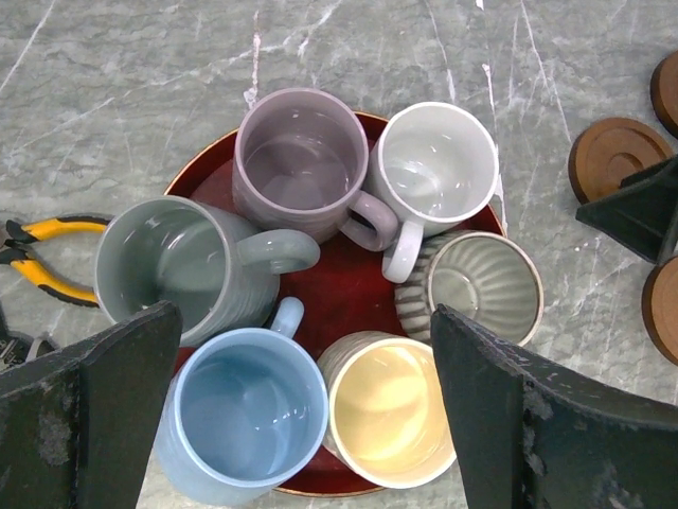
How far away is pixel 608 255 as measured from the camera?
0.431 m

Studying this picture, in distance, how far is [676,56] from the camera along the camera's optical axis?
18.69 inches

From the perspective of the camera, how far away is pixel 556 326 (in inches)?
16.10

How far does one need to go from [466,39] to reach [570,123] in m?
0.130

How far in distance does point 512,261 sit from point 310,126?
183 millimetres

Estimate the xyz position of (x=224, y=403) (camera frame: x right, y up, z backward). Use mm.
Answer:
(-87, -113, -343)

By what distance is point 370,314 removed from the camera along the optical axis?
381 millimetres

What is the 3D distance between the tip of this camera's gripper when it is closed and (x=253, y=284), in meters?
0.148

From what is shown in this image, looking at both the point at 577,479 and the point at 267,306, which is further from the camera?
the point at 267,306

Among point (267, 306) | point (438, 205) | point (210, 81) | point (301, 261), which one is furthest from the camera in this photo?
point (210, 81)

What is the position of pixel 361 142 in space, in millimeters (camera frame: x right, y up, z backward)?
(15, 77, -316)

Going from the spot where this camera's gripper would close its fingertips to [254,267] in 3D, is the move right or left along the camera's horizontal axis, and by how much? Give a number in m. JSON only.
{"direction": "left", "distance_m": 0.041}

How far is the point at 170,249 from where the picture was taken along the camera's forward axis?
0.342m

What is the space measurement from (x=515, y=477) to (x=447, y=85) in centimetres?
41.2

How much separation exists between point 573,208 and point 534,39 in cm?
17.6

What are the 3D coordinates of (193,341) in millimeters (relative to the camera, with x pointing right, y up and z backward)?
(-86, -51, -265)

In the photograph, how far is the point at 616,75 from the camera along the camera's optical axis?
0.471 m

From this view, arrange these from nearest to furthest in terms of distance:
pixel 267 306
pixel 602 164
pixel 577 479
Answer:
1. pixel 577 479
2. pixel 267 306
3. pixel 602 164

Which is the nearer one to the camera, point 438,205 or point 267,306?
point 267,306

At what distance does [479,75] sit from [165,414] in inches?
15.73

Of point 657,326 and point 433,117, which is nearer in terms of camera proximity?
point 433,117

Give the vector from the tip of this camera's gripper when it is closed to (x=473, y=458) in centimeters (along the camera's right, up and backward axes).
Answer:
(4.4, -3.0, 4.0)

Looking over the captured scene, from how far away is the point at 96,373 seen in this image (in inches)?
3.64

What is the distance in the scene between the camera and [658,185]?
1.093ft

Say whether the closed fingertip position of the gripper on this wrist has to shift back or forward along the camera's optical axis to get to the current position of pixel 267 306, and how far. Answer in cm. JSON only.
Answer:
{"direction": "forward", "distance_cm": 17.1}

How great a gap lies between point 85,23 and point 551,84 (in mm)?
438

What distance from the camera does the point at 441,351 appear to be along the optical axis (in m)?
0.137
